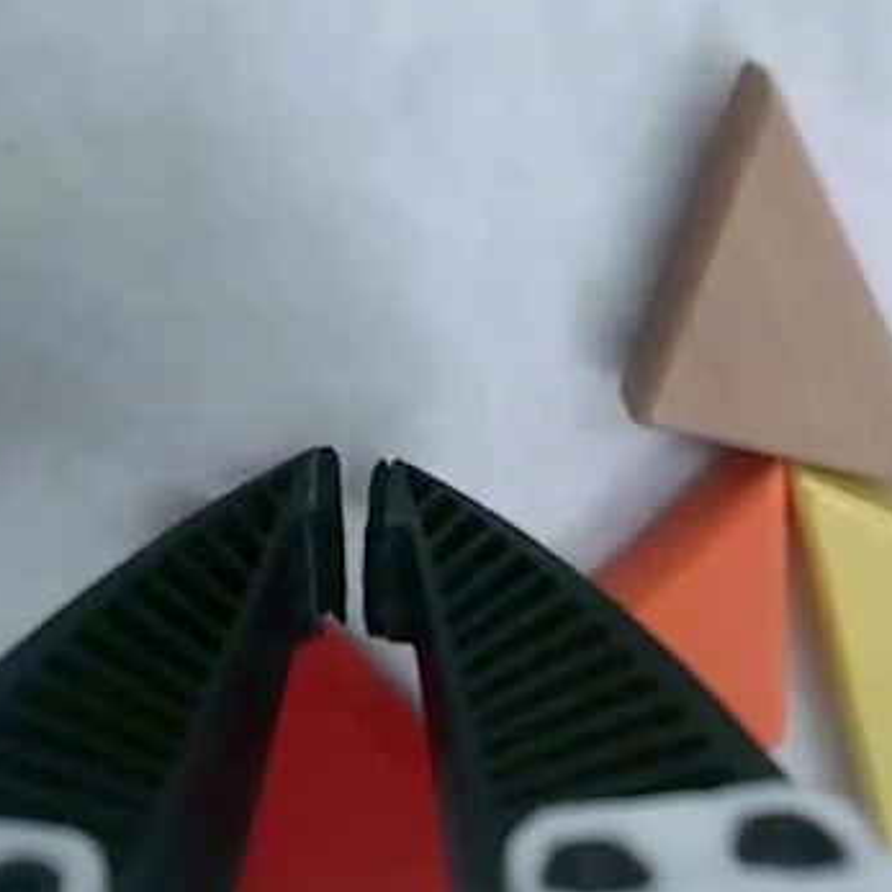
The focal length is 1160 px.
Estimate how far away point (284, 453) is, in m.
0.124
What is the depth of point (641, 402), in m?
0.113
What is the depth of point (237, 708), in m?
0.098
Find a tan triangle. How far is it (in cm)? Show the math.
Pixel: (782, 309)
Opposite edges: (623, 384), (861, 275)
Span in the image = √((861 − 623)² + (384 − 275)²) = 262 px
True span ≈ 2.5 cm
Distance from the camera = focal length × true span ÷ span in the image = 1160 × 2.5 ÷ 262 = 11.1 cm
